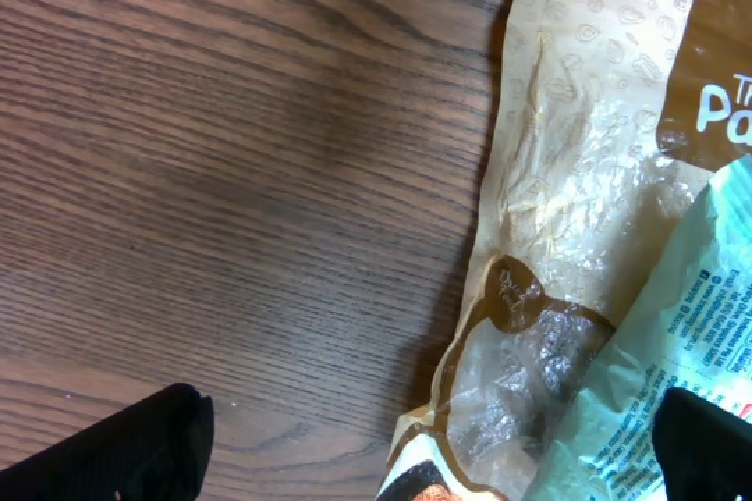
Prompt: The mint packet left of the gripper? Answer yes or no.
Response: no

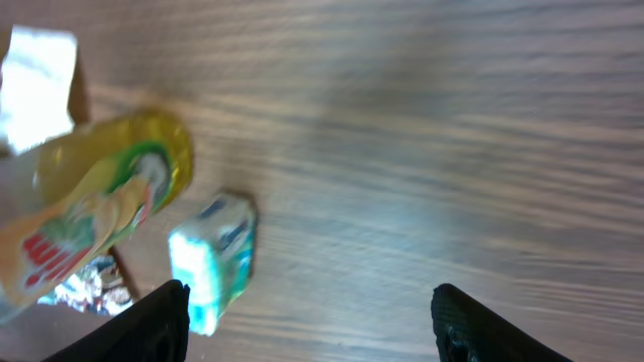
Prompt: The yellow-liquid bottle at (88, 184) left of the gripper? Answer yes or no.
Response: yes

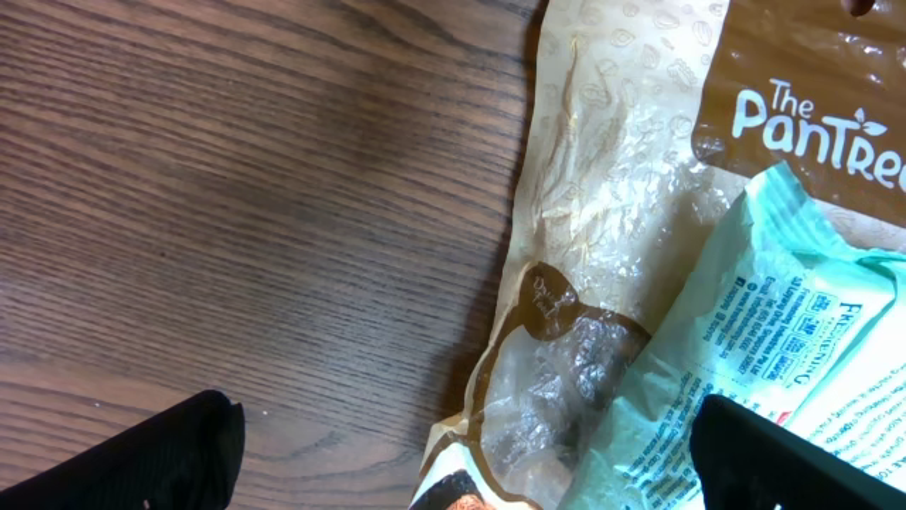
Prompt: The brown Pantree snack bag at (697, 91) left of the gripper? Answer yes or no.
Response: no

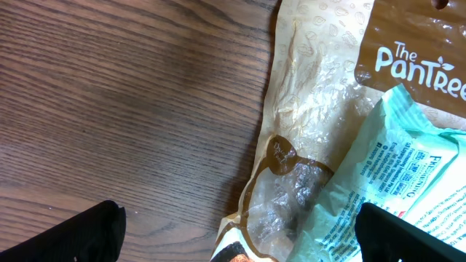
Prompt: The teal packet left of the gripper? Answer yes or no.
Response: no

